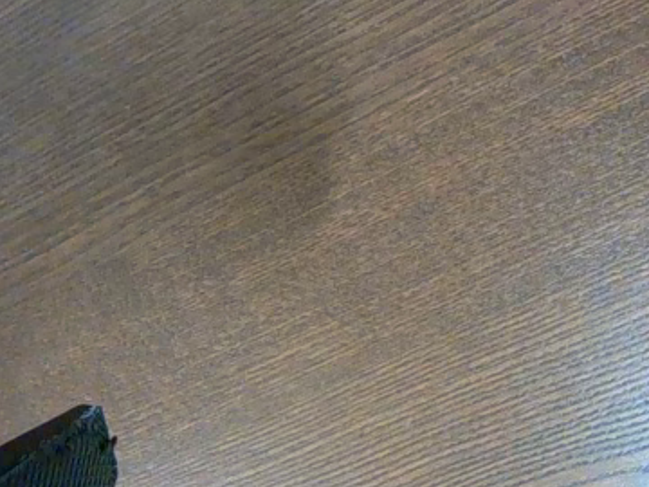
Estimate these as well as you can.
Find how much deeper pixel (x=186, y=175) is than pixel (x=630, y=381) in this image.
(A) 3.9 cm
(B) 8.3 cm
A

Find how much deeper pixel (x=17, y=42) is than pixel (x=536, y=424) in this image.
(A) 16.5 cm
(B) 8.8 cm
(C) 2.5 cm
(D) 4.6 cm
D

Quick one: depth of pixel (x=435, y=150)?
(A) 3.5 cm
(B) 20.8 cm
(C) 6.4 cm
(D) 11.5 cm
B

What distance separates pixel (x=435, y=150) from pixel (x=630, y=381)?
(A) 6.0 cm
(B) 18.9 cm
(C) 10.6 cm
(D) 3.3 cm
C

